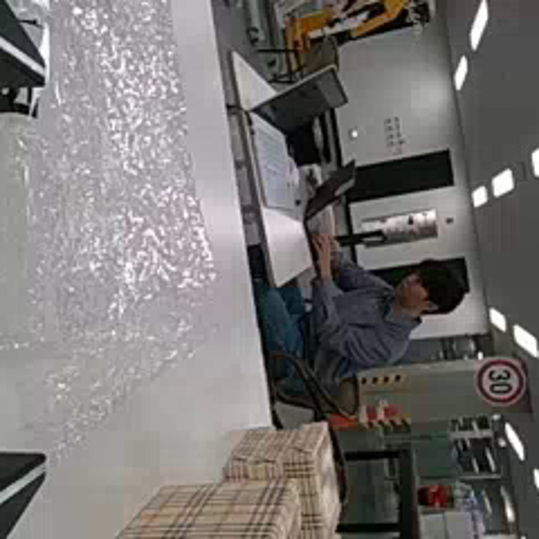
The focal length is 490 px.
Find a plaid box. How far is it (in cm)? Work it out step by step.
Position in the image: (232, 510)
Endpoints: (144, 508), (299, 508)
Apparent span = 299 - 144 = 155 px
Physical span: about 10.9 cm
Distance from the camera = focal length * physical span / apparent span = 490 * 10.9 / 155 = 34.5 cm
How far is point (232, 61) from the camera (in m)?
1.186
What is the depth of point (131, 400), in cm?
35.2
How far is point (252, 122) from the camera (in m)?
1.204
